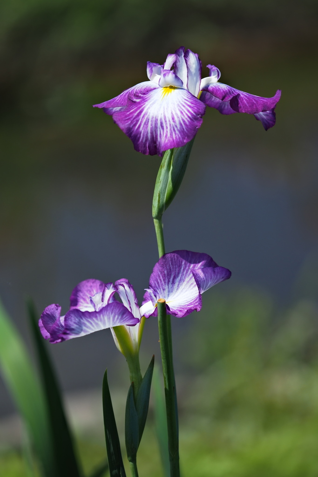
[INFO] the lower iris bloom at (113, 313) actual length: 13.5 centimeters
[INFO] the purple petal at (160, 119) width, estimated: 5.9 centimeters
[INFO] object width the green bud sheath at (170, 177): 1.7 centimeters
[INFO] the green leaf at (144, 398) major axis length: 6.3 centimeters
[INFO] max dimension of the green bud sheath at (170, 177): 6.4 centimeters
